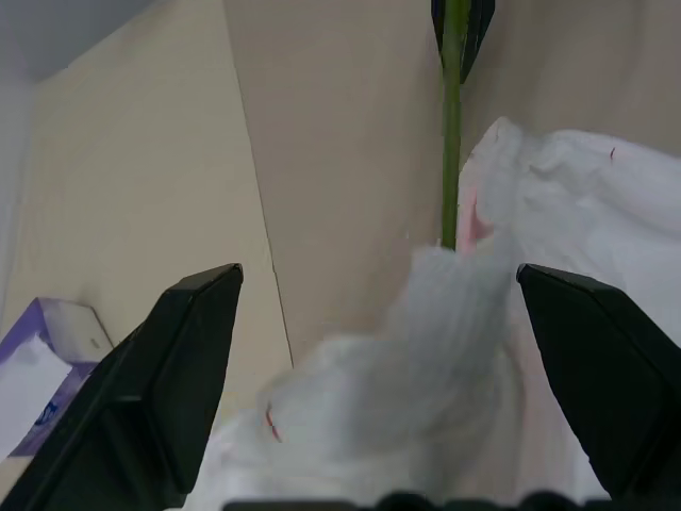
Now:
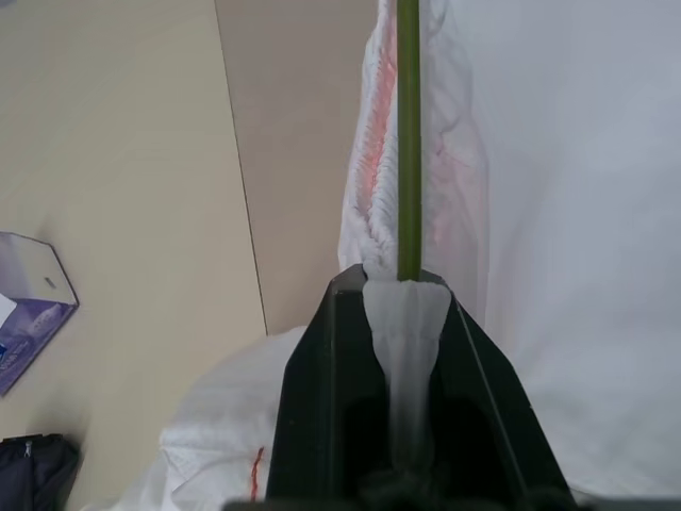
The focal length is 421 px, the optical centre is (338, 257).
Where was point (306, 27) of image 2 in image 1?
[326, 114]
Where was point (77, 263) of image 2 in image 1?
[117, 324]
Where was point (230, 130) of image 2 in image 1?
[260, 204]
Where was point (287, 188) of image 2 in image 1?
[316, 259]
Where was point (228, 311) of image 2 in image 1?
[266, 371]
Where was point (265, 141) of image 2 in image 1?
[293, 215]
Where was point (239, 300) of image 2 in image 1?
[277, 361]
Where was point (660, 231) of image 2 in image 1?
[640, 302]
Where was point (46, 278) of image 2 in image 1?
[91, 339]
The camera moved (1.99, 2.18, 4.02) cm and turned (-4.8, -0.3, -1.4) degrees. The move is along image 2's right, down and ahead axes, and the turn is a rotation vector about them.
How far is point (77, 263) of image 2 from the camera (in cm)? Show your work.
Same point in image 1: (117, 324)
Lens distortion: small
Corrected for the turn = (117, 324) rotated by (4.8, 0.3, 1.4) degrees = (121, 283)
Parallax in x = 121 - 77 = 44 px
Pixels from centre = 121 - 338 = -217 px
Depth = (focal length * move right - pixels from centre * move ahead) / parallax = (421 * 1.99 - (-217) * 4.02) / 44 = (837.79 - (-872.34)) / 44 = 1710.13 / 44 = 38.9 cm
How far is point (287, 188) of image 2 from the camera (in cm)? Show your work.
Same point in image 1: (316, 259)
Lens distortion: small
Corrected for the turn = (316, 259) rotated by (4.8, 0.3, 1.4) degrees = (319, 223)
Parallax in y = 223 - 188 = 35 px
Pixels from centre = 223 - 257 = -34 px
Depth = (focal length * move down - pixels from centre * move ahead) / parallax = (421 * 2.18 - (-34) * 4.02) / 35 = (917.78 - (-136.68)) / 35 = 1054.46 / 35 = 30.1 cm
